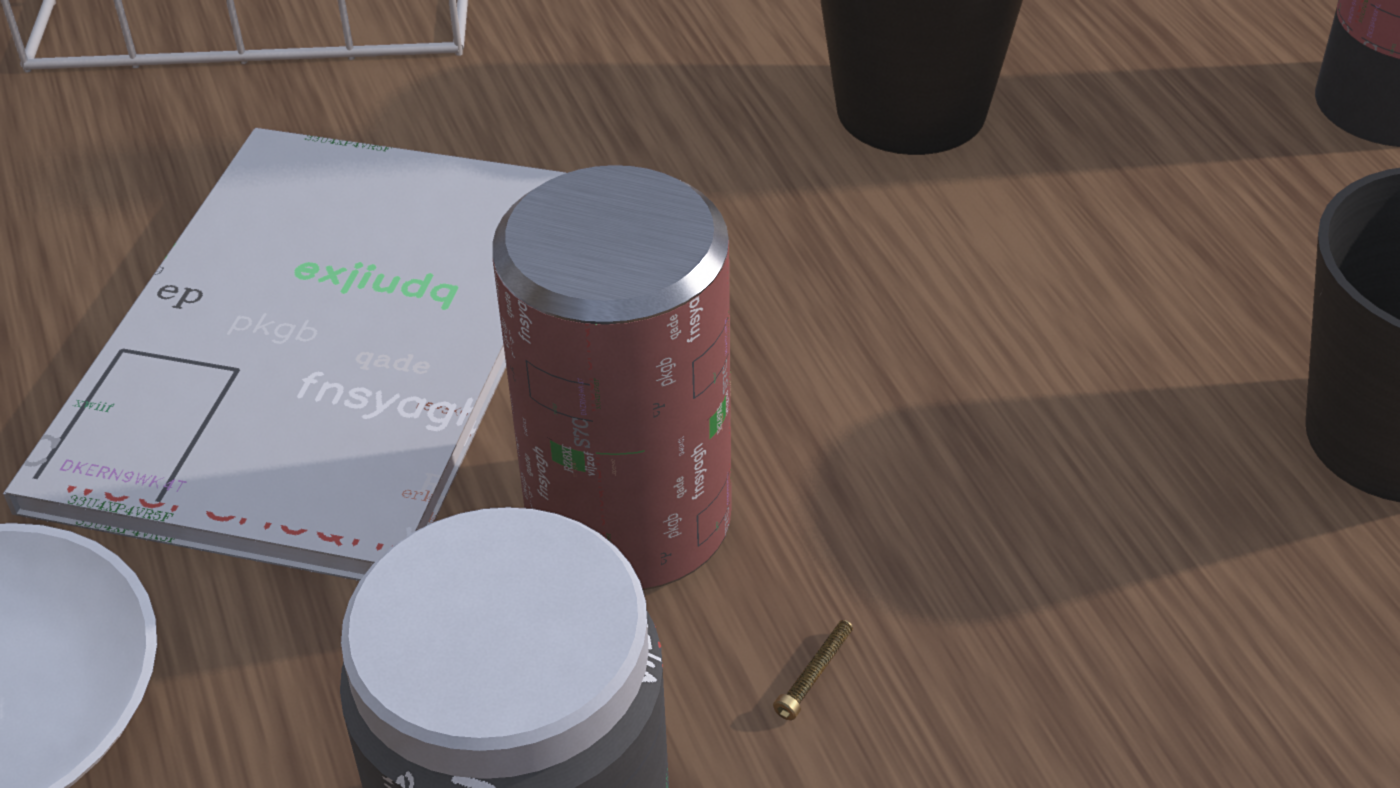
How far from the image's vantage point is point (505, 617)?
43.1cm

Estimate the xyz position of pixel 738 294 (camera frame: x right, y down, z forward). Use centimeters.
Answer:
(1.4, -3.6, 67.7)

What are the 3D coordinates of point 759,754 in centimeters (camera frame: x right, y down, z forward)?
(1.7, 10.4, 53.6)

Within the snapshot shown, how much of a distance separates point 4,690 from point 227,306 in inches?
6.52

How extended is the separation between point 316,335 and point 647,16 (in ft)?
0.786

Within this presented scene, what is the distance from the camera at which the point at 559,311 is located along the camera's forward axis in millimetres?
496

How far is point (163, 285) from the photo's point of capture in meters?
0.669

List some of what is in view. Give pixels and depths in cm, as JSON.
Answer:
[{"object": "book", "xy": [294, 362], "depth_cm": 63.9}, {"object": "bolt", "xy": [811, 672], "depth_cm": 54.9}]

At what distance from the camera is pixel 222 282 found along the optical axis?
2.196ft

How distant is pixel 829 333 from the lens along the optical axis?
2.169 ft

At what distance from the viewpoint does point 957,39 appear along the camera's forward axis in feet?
2.247

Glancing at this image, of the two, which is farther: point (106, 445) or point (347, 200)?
point (347, 200)

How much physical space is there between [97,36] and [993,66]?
1.263 feet

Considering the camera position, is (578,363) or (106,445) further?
(106,445)

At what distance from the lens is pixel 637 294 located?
49.5cm

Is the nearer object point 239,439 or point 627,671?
point 627,671

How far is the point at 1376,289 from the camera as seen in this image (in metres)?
0.616

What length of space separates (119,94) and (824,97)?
29.3 centimetres
